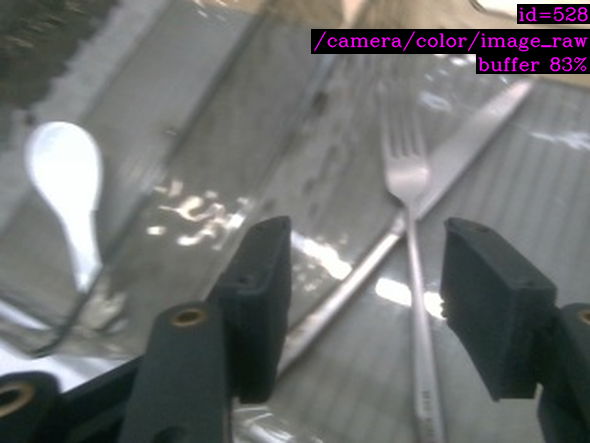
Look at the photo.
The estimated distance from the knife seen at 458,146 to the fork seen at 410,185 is 38 mm.
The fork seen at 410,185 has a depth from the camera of 212 mm.
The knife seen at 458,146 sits 218 mm from the camera.
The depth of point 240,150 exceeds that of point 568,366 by 158 mm.
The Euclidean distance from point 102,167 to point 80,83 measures 64 mm.
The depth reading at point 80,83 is 290 mm.
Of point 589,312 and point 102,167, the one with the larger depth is point 102,167.
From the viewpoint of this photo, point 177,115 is 280 mm away.
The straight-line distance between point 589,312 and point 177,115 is 266 mm.
